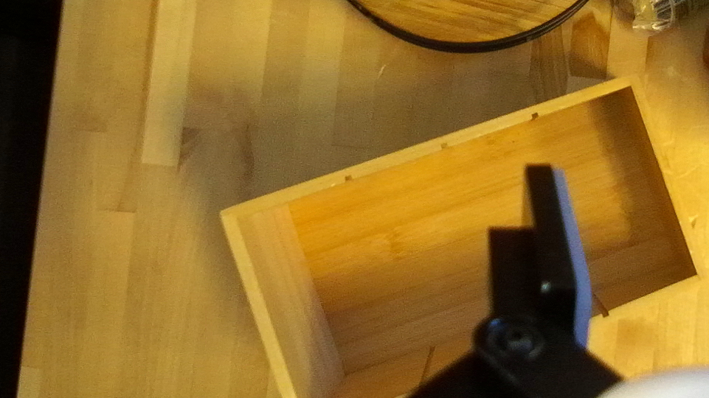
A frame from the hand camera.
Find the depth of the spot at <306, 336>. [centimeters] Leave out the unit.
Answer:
51.6
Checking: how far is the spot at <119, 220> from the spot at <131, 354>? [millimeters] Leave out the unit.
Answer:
101
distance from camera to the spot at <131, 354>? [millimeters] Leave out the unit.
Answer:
618
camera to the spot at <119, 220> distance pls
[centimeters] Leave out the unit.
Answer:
61.3
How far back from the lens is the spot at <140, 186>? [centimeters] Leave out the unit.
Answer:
60.9
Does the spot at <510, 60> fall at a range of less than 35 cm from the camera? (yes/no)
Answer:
no
